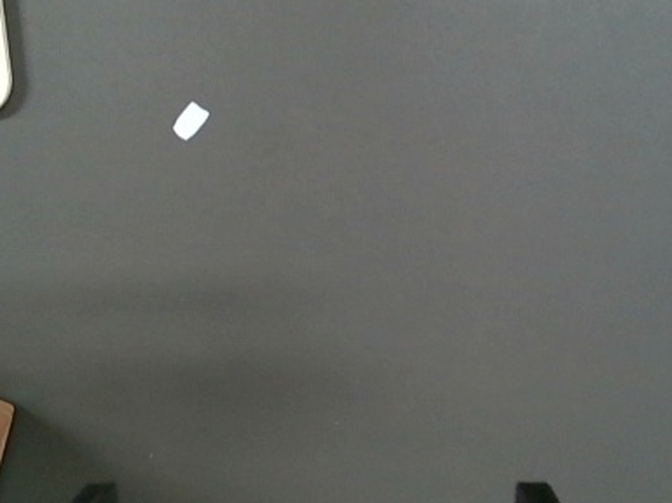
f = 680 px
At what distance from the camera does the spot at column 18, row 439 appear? 0.633 metres
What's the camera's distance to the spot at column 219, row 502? 0.633 metres
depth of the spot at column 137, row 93 0.549 metres
